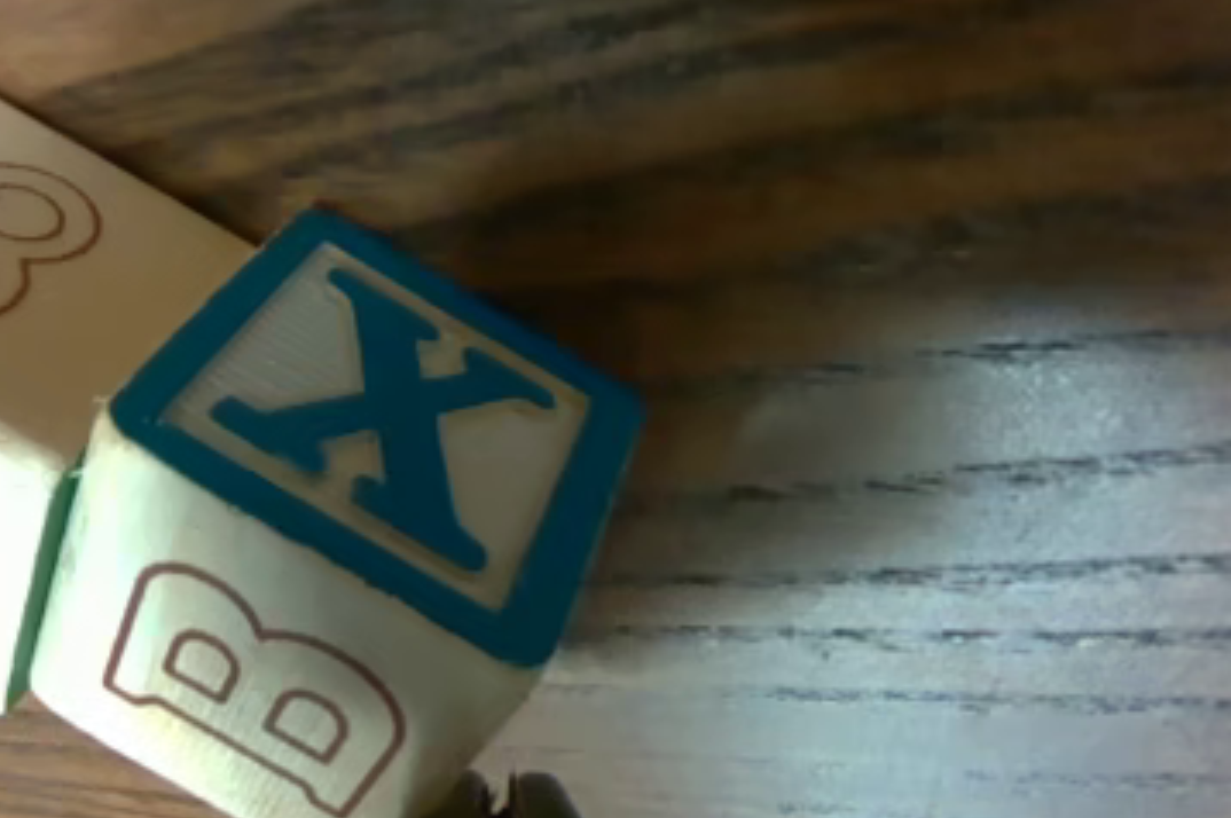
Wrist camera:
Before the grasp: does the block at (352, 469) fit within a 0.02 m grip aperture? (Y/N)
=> N
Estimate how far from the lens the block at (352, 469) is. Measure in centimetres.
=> Maybe 7.2 cm.
